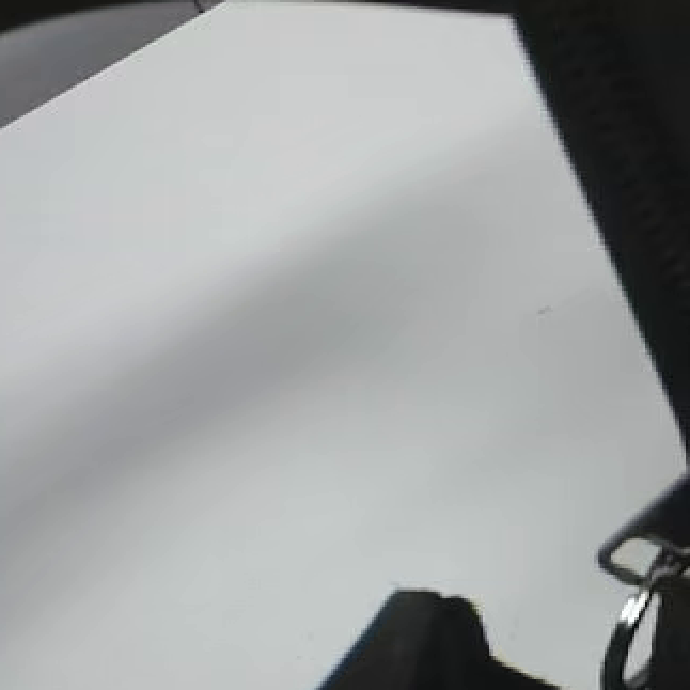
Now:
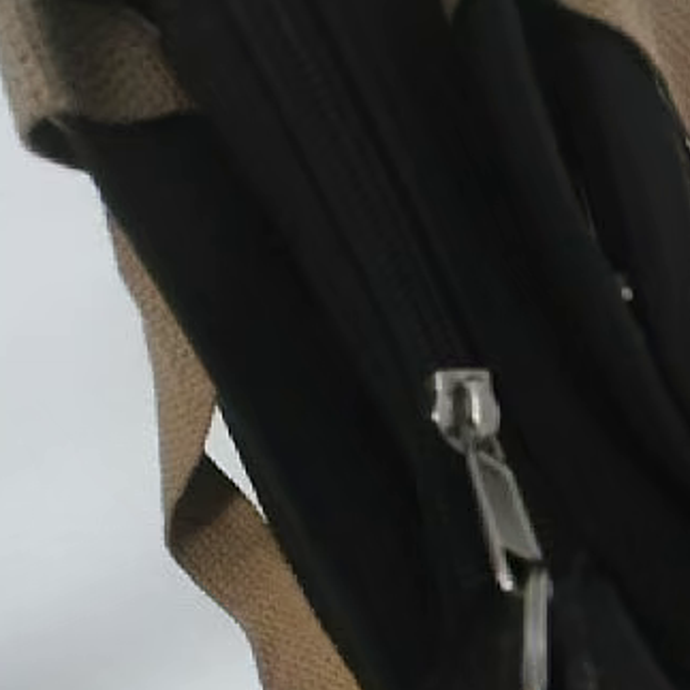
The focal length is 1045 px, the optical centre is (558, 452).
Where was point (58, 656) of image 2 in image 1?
out of view
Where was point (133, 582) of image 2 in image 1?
out of view
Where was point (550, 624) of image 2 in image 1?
on the gripper
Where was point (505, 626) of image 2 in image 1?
on the gripper
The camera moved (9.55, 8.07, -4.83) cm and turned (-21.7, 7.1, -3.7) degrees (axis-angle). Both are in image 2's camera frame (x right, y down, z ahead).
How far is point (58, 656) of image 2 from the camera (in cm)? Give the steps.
Same point in image 1: out of view, so can't triangulate
Estimated depth ≈ 35.4 cm
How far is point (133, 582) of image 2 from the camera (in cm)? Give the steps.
Same point in image 1: out of view, so can't triangulate
Estimated depth ≈ 35.2 cm
